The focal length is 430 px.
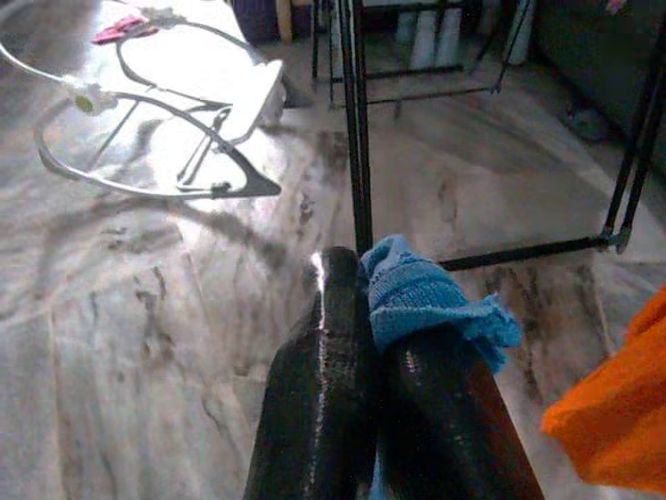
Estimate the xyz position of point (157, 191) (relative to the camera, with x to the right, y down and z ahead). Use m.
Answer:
(-0.444, -0.142, 1.040)

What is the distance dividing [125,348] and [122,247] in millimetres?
254

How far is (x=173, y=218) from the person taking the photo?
38.78 inches

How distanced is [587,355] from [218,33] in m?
1.094

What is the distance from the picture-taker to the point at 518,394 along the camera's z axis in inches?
28.75

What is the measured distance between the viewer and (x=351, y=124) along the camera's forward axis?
26.99 inches

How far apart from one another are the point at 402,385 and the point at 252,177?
2.957ft

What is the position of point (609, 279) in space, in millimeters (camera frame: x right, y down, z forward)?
(575, 65, 884)

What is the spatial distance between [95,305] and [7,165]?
1.870ft

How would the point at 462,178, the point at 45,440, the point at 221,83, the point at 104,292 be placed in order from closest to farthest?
1. the point at 45,440
2. the point at 104,292
3. the point at 462,178
4. the point at 221,83

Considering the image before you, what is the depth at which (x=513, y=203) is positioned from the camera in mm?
1012

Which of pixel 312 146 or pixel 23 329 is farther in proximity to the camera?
pixel 312 146

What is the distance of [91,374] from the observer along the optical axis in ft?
2.477

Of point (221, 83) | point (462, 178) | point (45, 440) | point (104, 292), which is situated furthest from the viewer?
point (221, 83)

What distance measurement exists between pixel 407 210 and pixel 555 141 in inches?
20.16

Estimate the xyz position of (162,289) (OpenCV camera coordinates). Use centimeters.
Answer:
(-35.8, 8.3, 86.6)

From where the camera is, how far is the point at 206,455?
26.46 inches

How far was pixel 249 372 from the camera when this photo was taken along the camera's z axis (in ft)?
2.484

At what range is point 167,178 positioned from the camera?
42.01 inches

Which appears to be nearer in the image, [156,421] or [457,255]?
[156,421]

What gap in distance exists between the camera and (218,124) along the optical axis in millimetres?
1189

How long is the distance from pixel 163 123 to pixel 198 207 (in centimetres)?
37.0

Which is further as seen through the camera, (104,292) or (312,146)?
(312,146)
